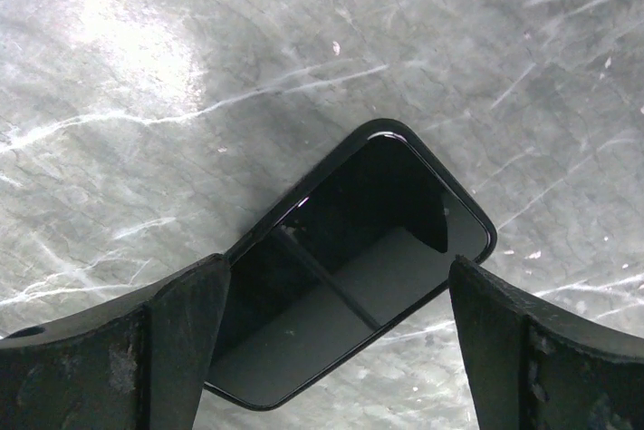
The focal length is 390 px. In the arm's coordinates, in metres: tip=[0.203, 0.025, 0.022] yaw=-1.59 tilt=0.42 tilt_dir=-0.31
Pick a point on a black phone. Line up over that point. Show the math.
Black phone: pixel (342, 259)
Where the gripper would land: (336, 250)
Offset right in the picture ≈ 0.002 m
Offset up in the picture ≈ -0.005 m
Picture right, in the arm's axes = (cos(yaw), sin(yaw)) = (cos(-1.59), sin(-1.59)) = (-0.019, -1.000)
Picture up, in the arm's axes = (-sin(yaw), cos(yaw)) = (1.000, -0.019)
Move = offset right × picture right + offset up × picture up = 0.002 × (-0.019, -1.000) + (-0.005) × (1.000, -0.019) = (-0.005, -0.002) m
Target = tip + move = (0.203, 0.025) + (-0.005, -0.002) = (0.198, 0.023) m
Distance to move = √((-0.005)² + (-0.002)²) = 0.005 m
Lined up already (within 0.02 m)? 0.005 < 0.02, so yes
